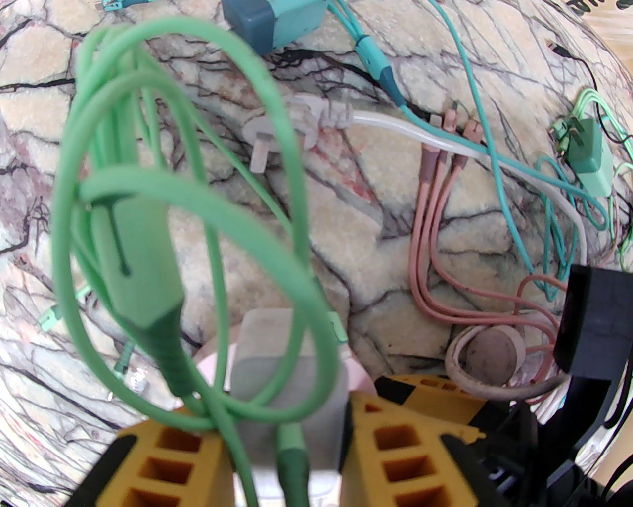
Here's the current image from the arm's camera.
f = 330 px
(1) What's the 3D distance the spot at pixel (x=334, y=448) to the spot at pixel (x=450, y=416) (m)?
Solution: Approximately 0.092 meters
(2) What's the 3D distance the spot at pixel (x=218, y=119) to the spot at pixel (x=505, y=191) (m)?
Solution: Approximately 0.169 meters
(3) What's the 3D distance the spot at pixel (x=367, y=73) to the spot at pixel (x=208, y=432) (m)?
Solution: Approximately 0.172 meters
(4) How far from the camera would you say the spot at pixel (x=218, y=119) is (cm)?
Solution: Approximately 15.3 centimeters
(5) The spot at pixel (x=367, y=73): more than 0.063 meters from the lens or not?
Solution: Yes
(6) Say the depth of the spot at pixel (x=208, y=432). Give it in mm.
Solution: Approximately 66 millimeters
